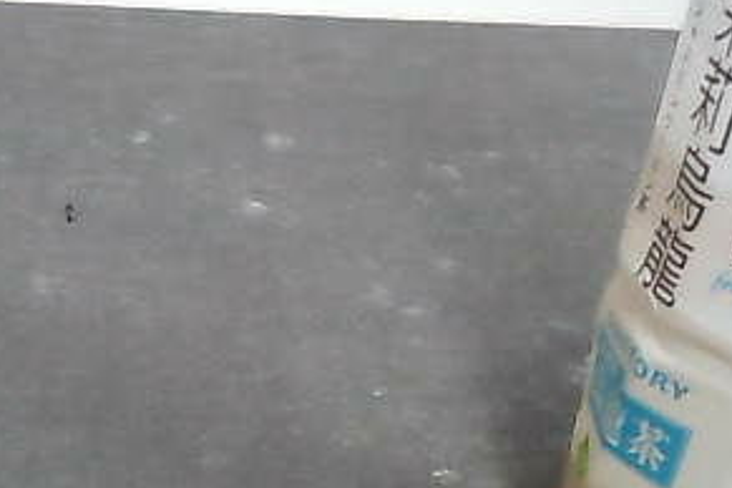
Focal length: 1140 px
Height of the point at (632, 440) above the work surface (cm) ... 7.8
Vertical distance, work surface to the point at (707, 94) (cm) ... 14.6
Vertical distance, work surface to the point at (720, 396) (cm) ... 9.6
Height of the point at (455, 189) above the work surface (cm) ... 0.0
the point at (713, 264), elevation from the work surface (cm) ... 11.7
